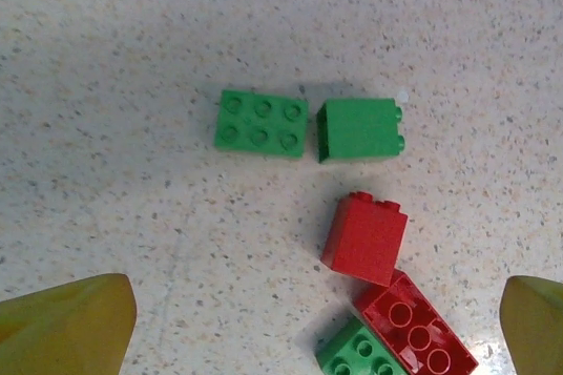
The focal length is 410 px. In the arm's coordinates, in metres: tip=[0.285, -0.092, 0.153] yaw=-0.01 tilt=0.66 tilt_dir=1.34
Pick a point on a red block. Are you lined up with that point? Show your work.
Red block: at (365, 236)
Spot straight below the gripper: (274, 250)
Offset right in the picture ≈ 0.045 m
Offset up in the picture ≈ 0.008 m
Picture right, in the arm's axes = (cos(yaw), sin(yaw)) = (cos(-0.01), sin(-0.01)) = (1.000, -0.010)
Picture up, in the arm's axes = (-sin(yaw), cos(yaw)) = (0.010, 1.000)
Move = offset right * picture right + offset up * picture up = 0.045 * (1.000, -0.010) + 0.008 * (0.010, 1.000) = (0.045, 0.008) m
Target = tip + move = (0.285, -0.092) + (0.045, 0.008) = (0.330, -0.084) m
Distance to move = sqrt(0.045^2 + 0.008^2) = 0.046 m
Lined up (within 0.02 m)? 0.046 >= 0.02, so no
